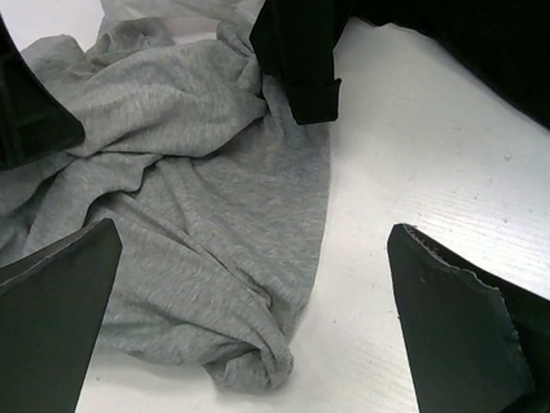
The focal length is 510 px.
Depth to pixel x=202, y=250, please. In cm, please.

33.7 centimeters.

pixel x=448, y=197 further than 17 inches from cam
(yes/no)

No.

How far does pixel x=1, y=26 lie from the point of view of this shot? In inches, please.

10.8 inches.

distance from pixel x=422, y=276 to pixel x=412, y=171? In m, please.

0.251 meters.

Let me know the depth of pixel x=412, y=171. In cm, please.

36.0 centimeters.

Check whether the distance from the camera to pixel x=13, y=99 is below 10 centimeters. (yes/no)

No.

